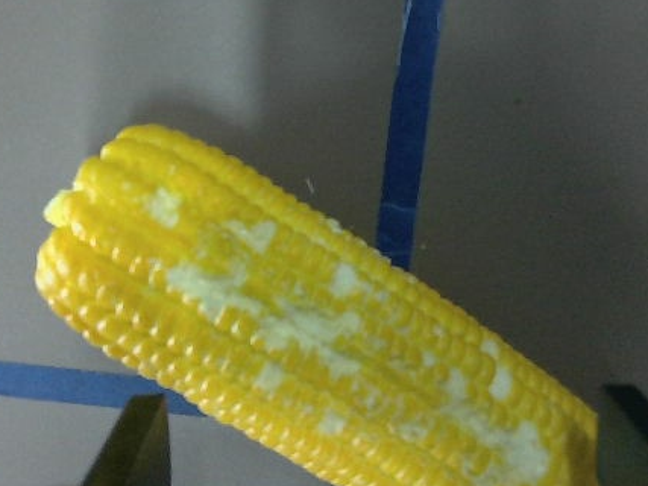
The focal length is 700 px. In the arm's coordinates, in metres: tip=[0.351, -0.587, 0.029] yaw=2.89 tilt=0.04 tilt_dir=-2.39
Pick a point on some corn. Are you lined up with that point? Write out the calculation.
Corn: pixel (319, 350)
Spot straight below the gripper: (377, 405)
Error right in the image ≈ -0.013 m
Error up in the image ≈ 0.018 m
Image right, in the arm's axes = (cos(yaw), sin(yaw)) = (cos(2.89), sin(2.89)) = (-0.969, 0.249)
Image up, in the arm's axes = (-sin(yaw), cos(yaw)) = (-0.249, -0.969)
Move = error right × image right + error up × image up = -0.013 × (-0.969, 0.249) + 0.018 × (-0.249, -0.969) = (0.008, -0.021) m
New position = tip + move = (0.351, -0.587) + (0.008, -0.021) = (0.359, -0.608) m
Distance to move = √(0.008² + (-0.021)²) = 0.022 m
Lined up (within 0.02 m)? 0.022 ≥ 0.02, so no
